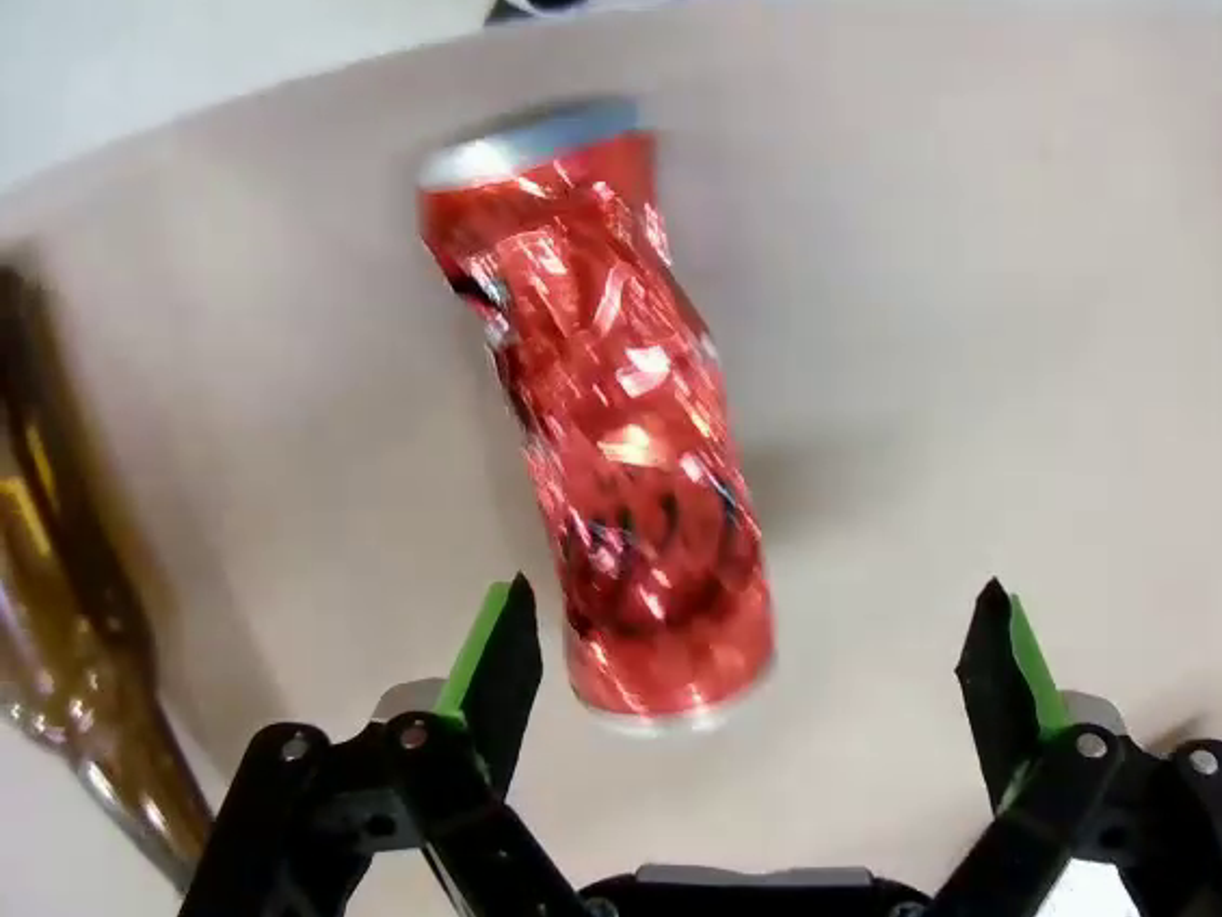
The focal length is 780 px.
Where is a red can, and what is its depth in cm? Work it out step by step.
Pixel: (617, 481)
Edge pixels: (525, 444), (723, 385)
Size in the image = sqrt((723 - 525)**2 + (444 - 385)**2) = 207 px
True size ~ 4.2 cm
Distance from the camera = focal length * true size / size in the image = 780 * 4.2 / 207 = 15.8 cm
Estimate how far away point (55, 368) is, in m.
0.17
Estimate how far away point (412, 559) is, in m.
0.20
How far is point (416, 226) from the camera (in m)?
0.18
